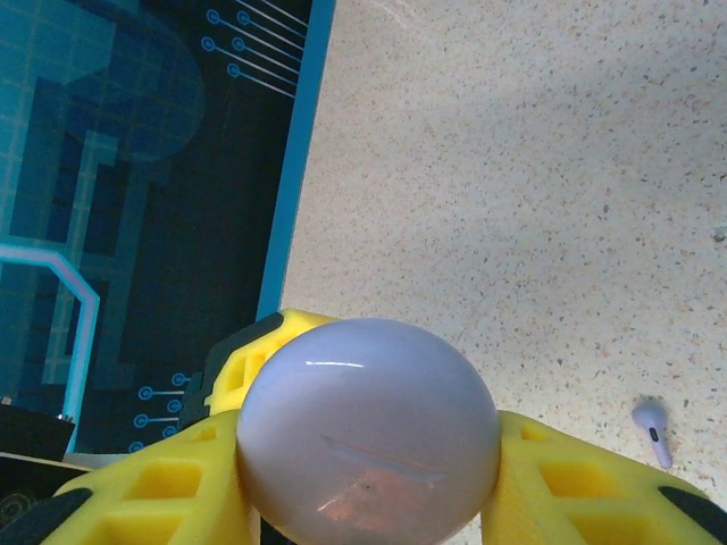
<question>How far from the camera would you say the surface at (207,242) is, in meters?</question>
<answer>0.608 m</answer>
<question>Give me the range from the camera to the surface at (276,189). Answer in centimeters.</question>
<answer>66.6 cm</answer>
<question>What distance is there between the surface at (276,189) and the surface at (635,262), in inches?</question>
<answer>20.1 in</answer>
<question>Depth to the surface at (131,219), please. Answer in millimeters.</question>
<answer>547 mm</answer>
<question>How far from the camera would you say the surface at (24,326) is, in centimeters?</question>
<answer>49.1 cm</answer>
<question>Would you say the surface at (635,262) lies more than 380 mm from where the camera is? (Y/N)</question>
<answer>N</answer>
